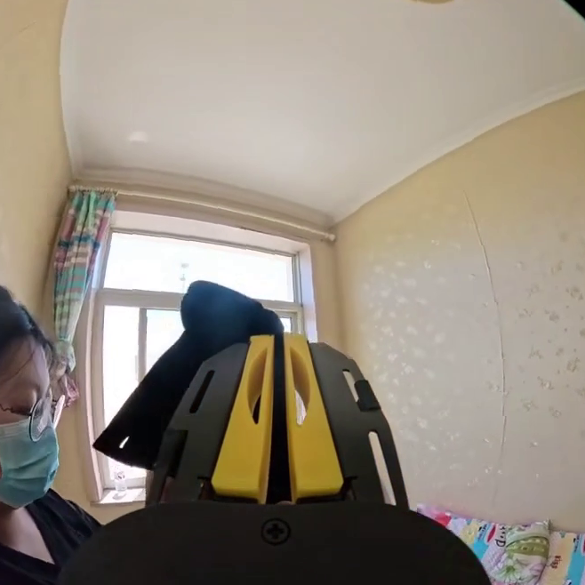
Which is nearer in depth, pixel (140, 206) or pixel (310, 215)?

Pixel (140, 206)

